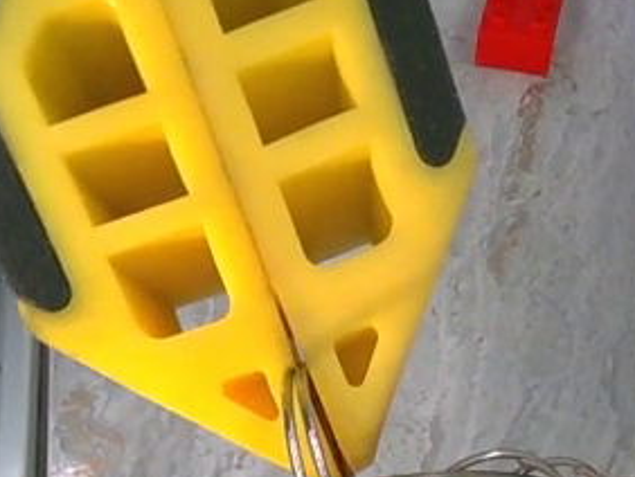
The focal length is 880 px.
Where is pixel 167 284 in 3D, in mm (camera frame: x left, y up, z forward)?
(17, -5, 100)

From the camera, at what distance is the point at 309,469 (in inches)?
3.79

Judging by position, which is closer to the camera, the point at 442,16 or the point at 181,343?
the point at 181,343

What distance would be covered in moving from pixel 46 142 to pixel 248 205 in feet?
0.068

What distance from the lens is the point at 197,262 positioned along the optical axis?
98 millimetres

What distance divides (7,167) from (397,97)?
40 mm

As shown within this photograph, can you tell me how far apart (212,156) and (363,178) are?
17mm

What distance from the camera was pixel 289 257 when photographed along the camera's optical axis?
9.2 centimetres

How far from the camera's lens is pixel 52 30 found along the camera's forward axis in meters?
0.090

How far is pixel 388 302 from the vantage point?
0.310ft

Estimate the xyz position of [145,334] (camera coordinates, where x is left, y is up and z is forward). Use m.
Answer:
(0.018, -0.010, 0.092)

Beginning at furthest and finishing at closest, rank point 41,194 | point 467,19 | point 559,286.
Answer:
point 467,19
point 559,286
point 41,194

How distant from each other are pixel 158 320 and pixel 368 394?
0.025 m

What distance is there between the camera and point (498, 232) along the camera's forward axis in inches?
13.18

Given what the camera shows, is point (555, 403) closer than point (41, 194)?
No

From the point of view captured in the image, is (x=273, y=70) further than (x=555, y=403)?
No

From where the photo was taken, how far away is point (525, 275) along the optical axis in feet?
1.058

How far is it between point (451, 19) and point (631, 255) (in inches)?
5.65

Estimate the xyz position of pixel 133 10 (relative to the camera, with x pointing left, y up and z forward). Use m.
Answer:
(0.018, 0.022, 0.089)

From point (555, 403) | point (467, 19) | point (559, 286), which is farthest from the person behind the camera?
point (467, 19)

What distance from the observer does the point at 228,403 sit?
0.093m

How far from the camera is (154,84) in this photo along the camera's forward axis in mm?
90

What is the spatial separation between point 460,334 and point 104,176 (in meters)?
0.232
